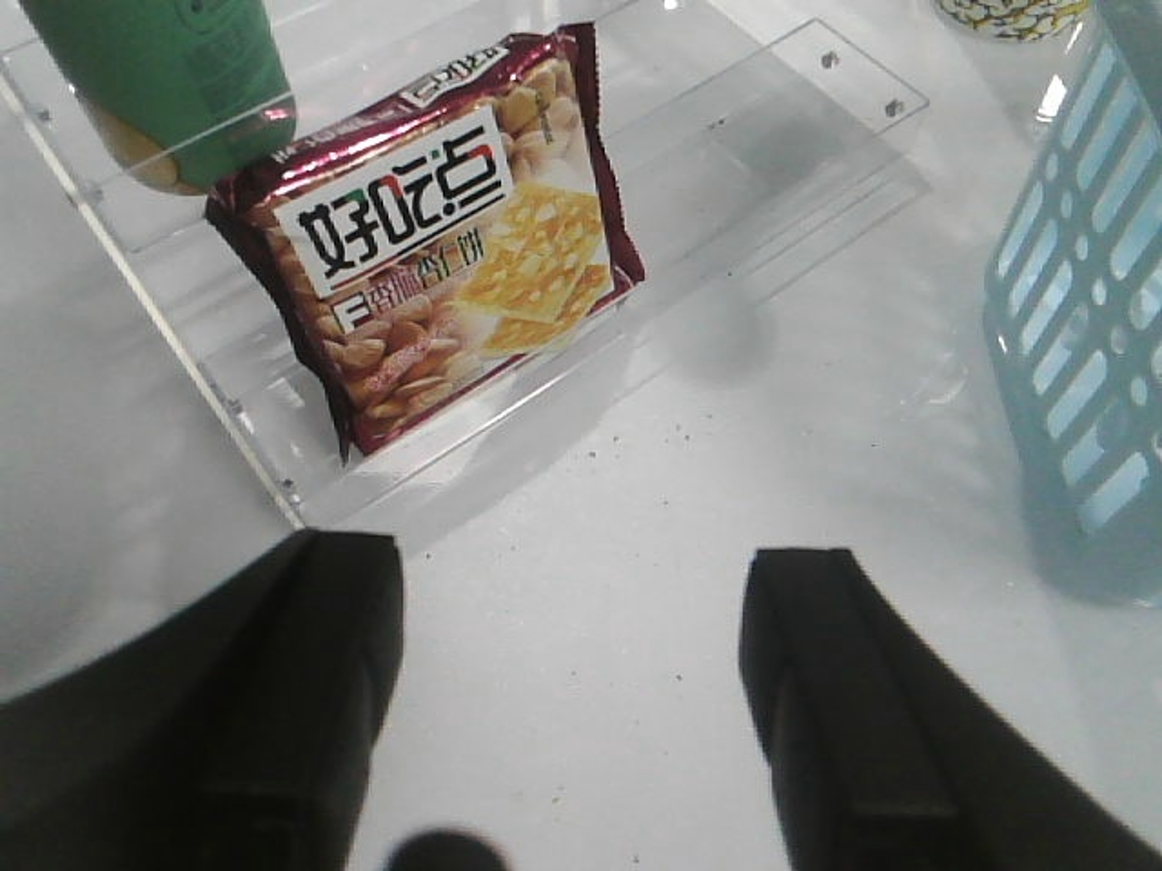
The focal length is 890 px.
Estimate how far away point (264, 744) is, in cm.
7.6
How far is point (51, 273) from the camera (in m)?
0.417
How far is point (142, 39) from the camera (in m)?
0.254
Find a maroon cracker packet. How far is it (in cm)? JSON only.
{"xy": [433, 240], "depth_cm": 30.9}
